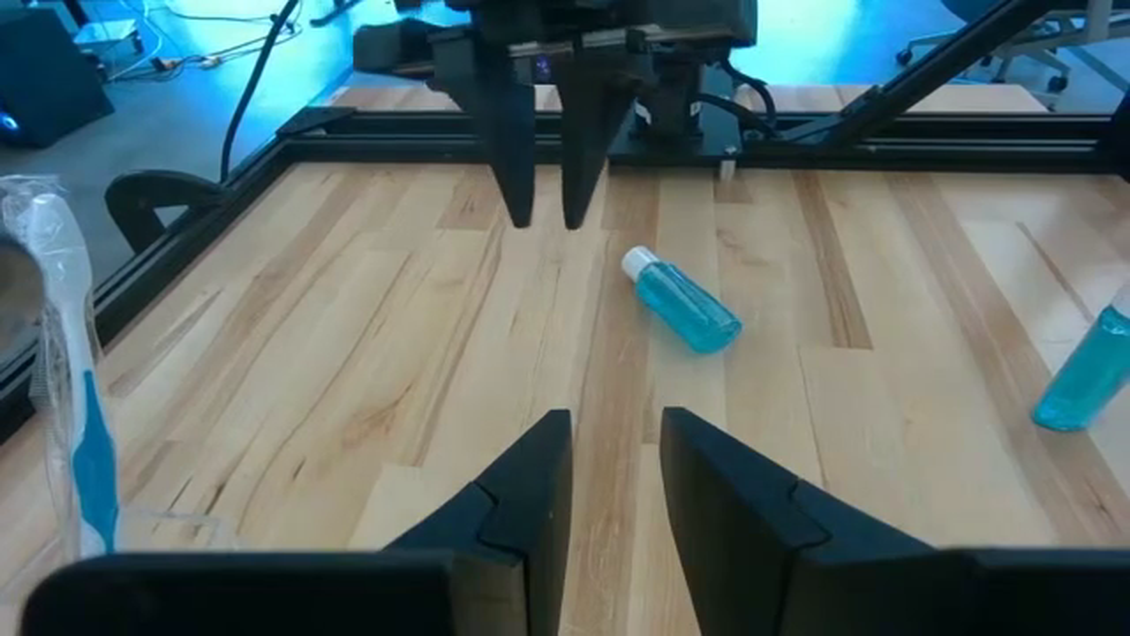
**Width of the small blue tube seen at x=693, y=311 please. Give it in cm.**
2.9 cm.

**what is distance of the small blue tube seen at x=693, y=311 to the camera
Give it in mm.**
339 mm.

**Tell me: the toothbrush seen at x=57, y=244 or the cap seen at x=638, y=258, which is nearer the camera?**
The toothbrush.

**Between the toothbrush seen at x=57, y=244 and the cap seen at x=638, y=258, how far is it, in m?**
0.291 m.

